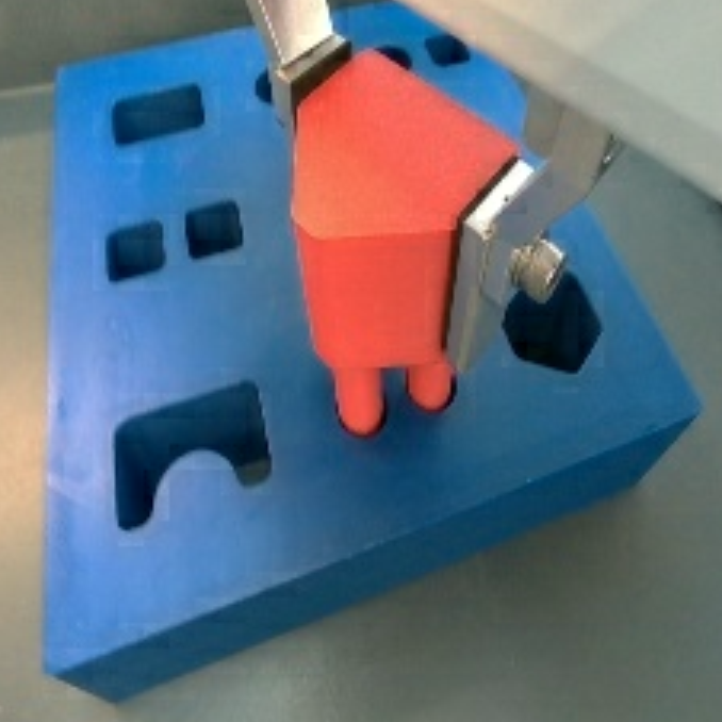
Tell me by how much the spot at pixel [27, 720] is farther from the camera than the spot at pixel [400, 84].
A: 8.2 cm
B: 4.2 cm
B
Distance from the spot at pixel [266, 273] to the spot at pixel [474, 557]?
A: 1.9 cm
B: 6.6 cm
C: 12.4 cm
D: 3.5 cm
C
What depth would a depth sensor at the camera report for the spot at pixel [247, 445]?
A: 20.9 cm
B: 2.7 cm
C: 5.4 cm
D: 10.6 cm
A
